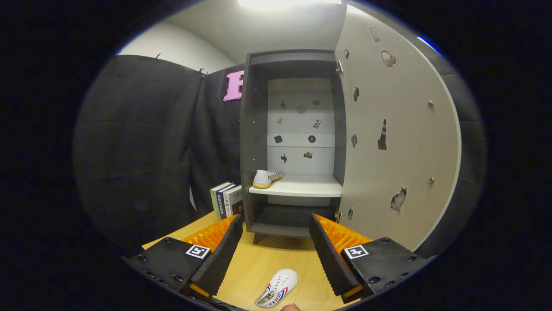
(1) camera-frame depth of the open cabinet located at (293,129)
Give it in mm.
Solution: 692 mm
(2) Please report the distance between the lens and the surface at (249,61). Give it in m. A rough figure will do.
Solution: 0.42 m
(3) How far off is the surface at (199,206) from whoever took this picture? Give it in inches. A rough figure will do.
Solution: 37 in
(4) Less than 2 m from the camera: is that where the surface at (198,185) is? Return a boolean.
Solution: true
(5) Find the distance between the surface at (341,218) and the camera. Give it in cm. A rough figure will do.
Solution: 38 cm
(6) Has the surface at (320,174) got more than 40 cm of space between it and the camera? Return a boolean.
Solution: true
